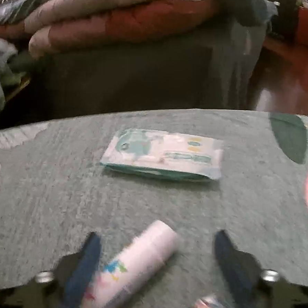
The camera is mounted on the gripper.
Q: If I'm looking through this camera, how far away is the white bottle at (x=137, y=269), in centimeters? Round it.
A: 11 centimeters
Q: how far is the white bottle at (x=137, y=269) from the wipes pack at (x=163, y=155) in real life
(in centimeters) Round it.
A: 9 centimeters
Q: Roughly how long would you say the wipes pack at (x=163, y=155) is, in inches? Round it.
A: 4 inches
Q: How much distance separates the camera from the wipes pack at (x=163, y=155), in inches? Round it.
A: 6 inches
